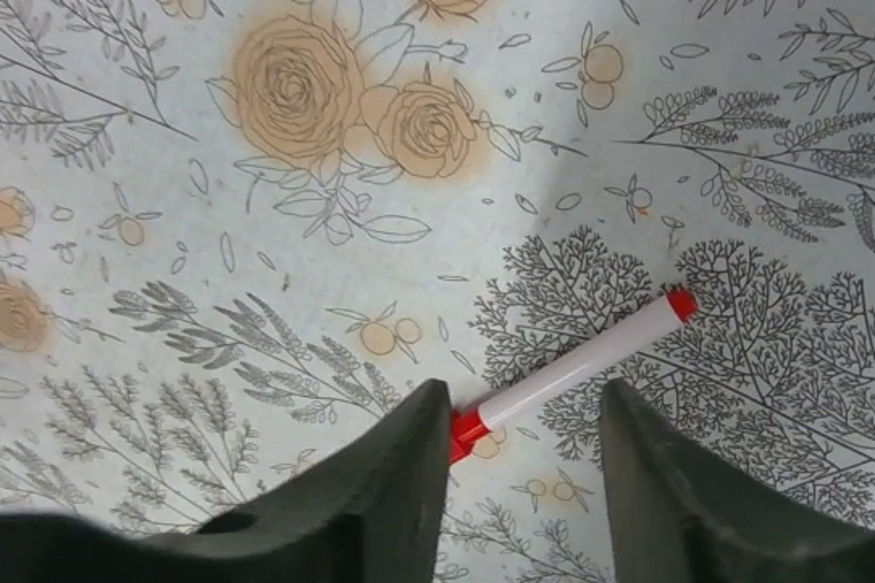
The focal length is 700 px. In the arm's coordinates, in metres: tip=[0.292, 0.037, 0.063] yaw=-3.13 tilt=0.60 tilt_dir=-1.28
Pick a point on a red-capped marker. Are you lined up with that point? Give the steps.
Red-capped marker: at (661, 317)
Where the gripper would land, going straight down: (566, 309)
Error right in the picture: about 0.027 m
Error up in the picture: about 0.002 m
Picture right, in the arm's axes = (cos(yaw), sin(yaw)) = (cos(-3.13), sin(-3.13)) = (-1.000, -0.012)
Picture up, in the arm's axes = (-sin(yaw), cos(yaw)) = (0.012, -1.000)
Move = error right * picture right + error up * picture up = 0.027 * (-1.000, -0.012) + 0.002 * (0.012, -1.000) = (-0.027, -0.002) m
Target = tip + move = (0.292, 0.037) + (-0.027, -0.002) = (0.265, 0.035) m
Distance to move = sqrt((-0.027)^2 + (-0.002)^2) = 0.027 m
Lined up (within 0.02 m)? 0.027 >= 0.02, so no
